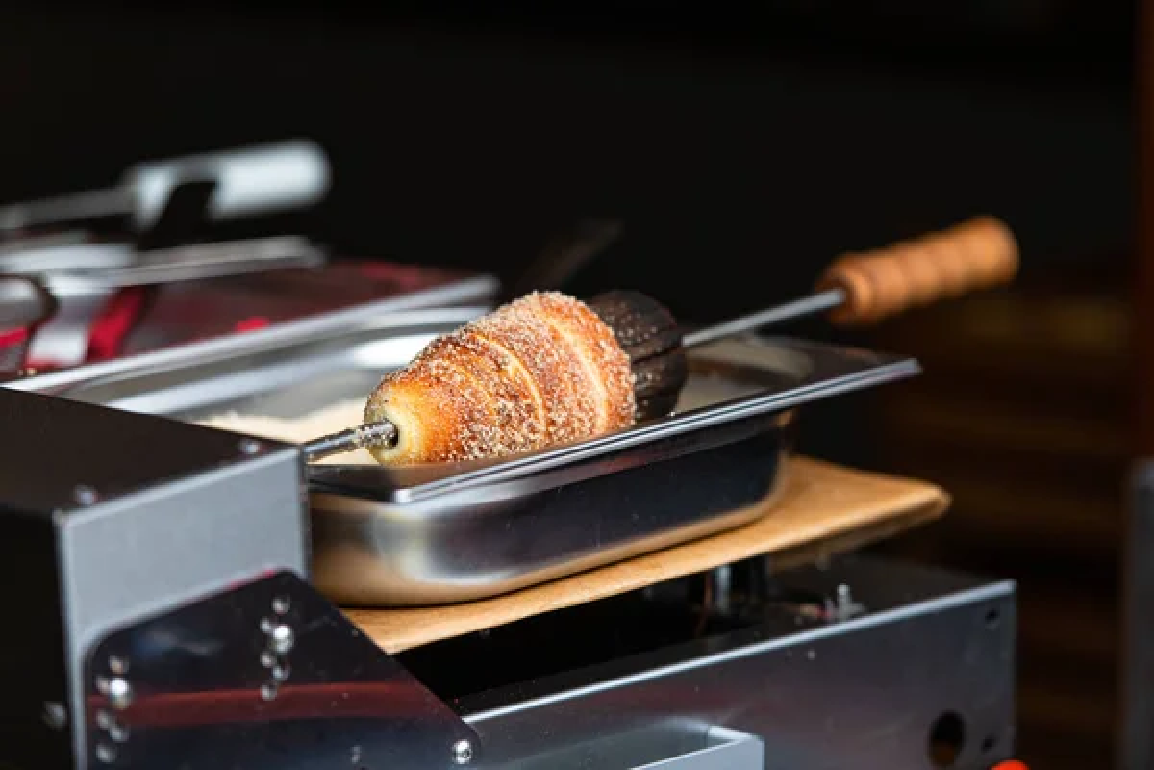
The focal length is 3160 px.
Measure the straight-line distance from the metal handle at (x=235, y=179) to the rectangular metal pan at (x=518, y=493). 0.76 m
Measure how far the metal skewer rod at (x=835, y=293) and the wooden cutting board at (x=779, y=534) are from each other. 0.20 m
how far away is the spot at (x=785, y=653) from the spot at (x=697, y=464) 0.10 m
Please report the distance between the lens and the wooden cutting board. 1.46 m
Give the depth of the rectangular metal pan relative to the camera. 1.35 m
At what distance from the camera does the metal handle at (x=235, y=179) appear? 2.06 m
